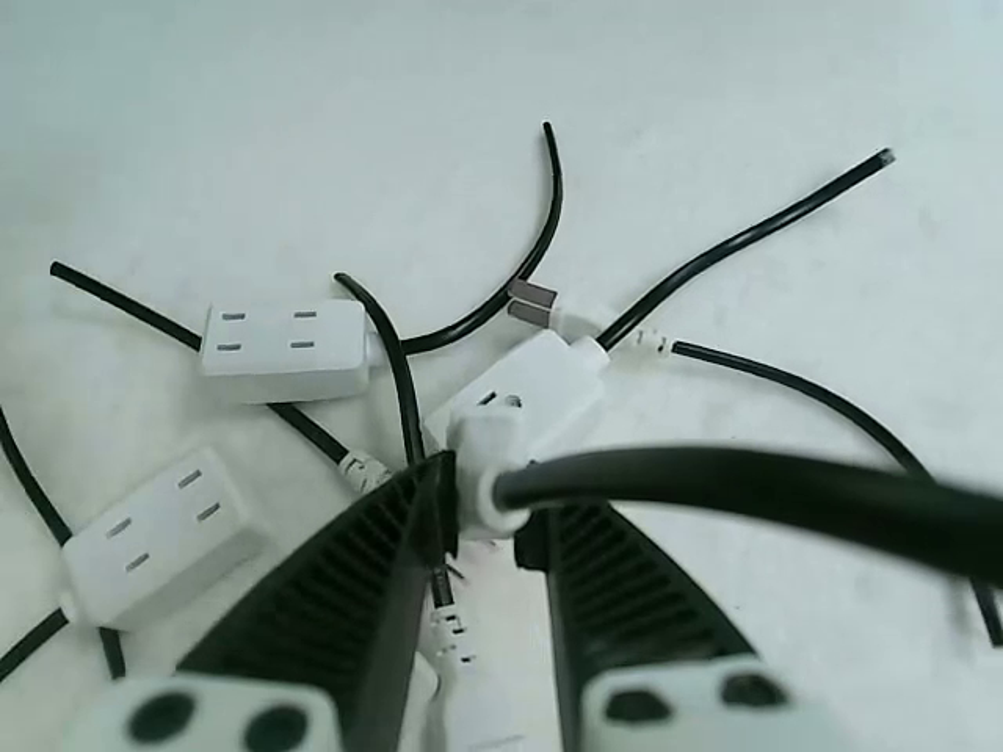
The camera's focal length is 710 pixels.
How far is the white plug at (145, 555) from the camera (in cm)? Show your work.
Real size ≈ 5.7 cm
Edges: (65, 609), (238, 494)
Apparent size = √((238 - 65)² + (609 - 494)²) = 208 px
Distance = focal length · real size / apparent size = 710 · 5.7 / 208 = 19.5 cm
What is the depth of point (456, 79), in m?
0.296
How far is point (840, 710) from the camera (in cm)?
17.8
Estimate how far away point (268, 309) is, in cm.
21.9
